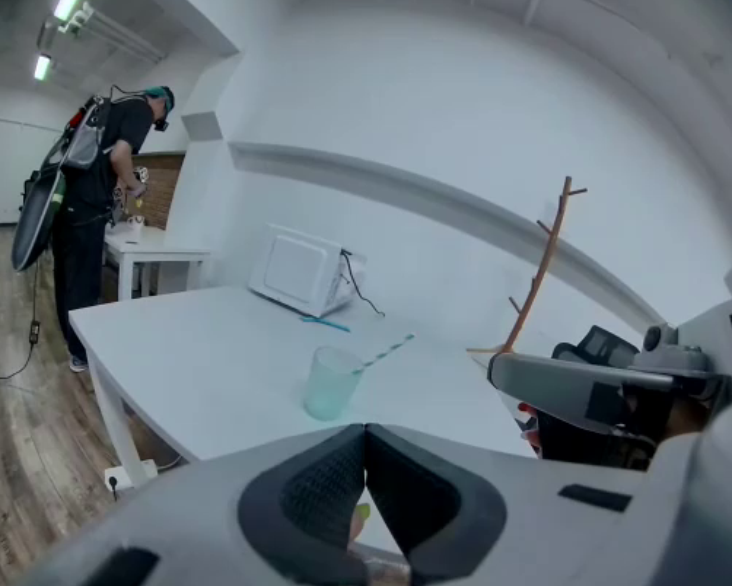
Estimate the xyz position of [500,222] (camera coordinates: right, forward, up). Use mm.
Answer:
(730, 1087, 398)

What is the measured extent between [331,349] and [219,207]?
1599 millimetres

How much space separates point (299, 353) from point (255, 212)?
1.262m

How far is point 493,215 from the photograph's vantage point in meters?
1.082

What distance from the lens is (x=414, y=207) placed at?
1.170 m

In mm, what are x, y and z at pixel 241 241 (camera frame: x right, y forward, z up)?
(-849, 1388, 370)

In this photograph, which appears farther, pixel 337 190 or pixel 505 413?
pixel 337 190

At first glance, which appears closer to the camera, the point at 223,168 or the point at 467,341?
the point at 467,341

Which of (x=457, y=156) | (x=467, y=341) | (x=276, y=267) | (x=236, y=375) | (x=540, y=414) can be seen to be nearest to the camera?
(x=540, y=414)

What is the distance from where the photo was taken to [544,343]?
3.509 feet

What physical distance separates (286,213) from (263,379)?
1.218m

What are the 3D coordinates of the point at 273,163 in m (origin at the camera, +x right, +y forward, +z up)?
(-0.606, 1.317, 0.873)

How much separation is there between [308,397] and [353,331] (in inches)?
17.37

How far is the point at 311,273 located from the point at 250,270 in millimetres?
941

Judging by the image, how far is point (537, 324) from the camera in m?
1.079

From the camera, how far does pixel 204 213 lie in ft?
4.223

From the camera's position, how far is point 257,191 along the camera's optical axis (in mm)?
1348

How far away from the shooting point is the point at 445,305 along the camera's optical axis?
3.823 ft

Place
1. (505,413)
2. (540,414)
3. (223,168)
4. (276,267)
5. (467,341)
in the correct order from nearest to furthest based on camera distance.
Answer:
(540,414), (505,413), (276,267), (467,341), (223,168)

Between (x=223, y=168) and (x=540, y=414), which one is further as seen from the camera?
(x=223, y=168)

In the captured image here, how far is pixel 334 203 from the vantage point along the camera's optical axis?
1254 millimetres

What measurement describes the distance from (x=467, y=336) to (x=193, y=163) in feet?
7.122

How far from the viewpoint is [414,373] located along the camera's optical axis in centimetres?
57.5
